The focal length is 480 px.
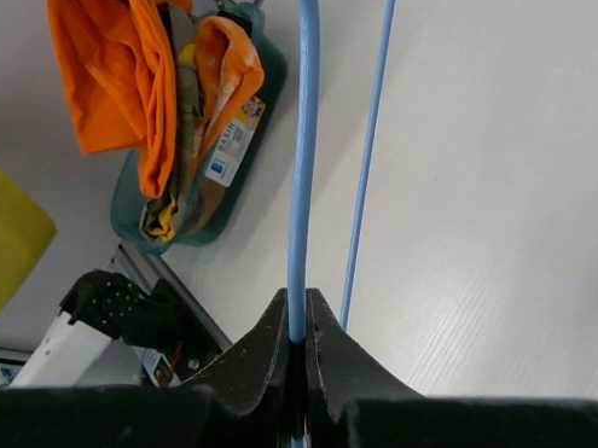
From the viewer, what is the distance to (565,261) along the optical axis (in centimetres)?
33.1

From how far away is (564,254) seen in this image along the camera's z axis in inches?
13.13

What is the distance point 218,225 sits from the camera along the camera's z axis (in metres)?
0.656

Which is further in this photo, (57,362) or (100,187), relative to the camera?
(100,187)

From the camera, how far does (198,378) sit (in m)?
0.081

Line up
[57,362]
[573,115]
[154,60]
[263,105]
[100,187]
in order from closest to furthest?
1. [573,115]
2. [154,60]
3. [57,362]
4. [263,105]
5. [100,187]

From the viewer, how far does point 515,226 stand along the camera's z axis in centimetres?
36.6

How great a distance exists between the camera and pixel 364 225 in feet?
1.577

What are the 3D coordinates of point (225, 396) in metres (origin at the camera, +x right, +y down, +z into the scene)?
(-0.011, 0.025, 0.069)

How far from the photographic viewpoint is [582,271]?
32.1 cm

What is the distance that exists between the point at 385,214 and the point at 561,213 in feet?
0.532

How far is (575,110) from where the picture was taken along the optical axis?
360mm

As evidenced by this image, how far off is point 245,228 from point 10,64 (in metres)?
0.427

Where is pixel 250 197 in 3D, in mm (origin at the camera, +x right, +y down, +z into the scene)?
(-65, -35, 641)

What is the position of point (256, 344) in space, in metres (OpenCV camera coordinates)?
(-0.009, 0.025, 0.097)

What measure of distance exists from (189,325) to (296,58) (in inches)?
15.51

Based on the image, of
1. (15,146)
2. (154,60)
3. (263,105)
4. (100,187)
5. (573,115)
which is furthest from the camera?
(100,187)

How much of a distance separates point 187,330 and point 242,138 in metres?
0.264

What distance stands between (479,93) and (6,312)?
2.705ft

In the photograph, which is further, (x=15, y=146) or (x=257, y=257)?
(x=15, y=146)

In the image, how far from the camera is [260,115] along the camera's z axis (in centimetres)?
63.9

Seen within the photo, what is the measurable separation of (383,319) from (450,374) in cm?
8.1

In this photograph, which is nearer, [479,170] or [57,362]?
[479,170]
